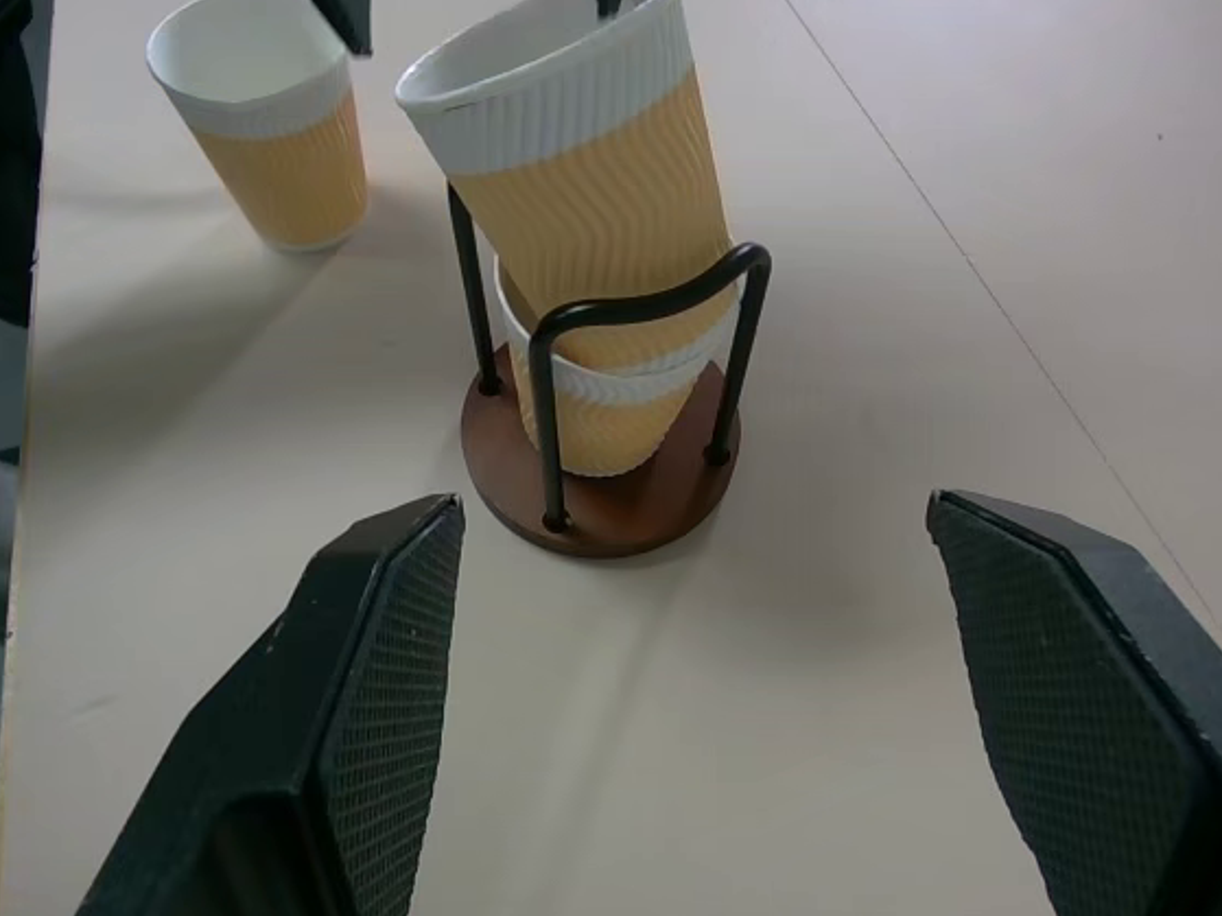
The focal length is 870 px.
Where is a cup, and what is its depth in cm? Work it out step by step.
Location: (250, 64)
Endpoints: (210, 158), (349, 67)
Apparent size = sqrt((349 - 210)**2 + (158 - 67)**2) = 166 px
Physical size ~ 6.4 cm
Depth = focal length * physical size / apparent size = 870 * 6.4 / 166 = 33.5 cm
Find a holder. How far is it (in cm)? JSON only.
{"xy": [643, 508], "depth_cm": 30.6}
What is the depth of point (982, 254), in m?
0.390
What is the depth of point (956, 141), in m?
0.431
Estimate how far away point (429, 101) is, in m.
0.187
